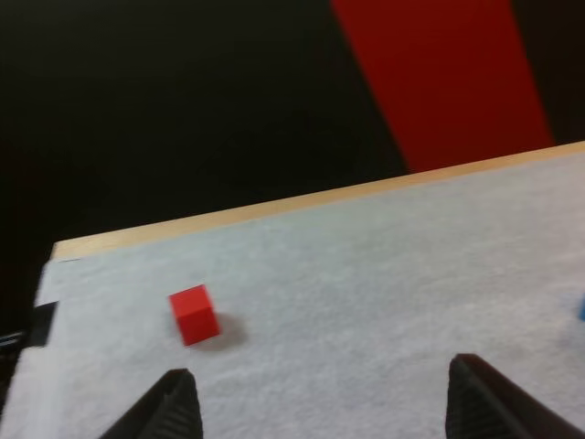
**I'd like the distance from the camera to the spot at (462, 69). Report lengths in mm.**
1056

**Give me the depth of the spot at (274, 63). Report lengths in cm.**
98.0

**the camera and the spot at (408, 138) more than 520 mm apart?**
yes

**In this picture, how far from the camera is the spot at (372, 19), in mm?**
977

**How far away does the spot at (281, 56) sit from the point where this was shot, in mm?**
978

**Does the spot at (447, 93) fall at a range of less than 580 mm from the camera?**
no

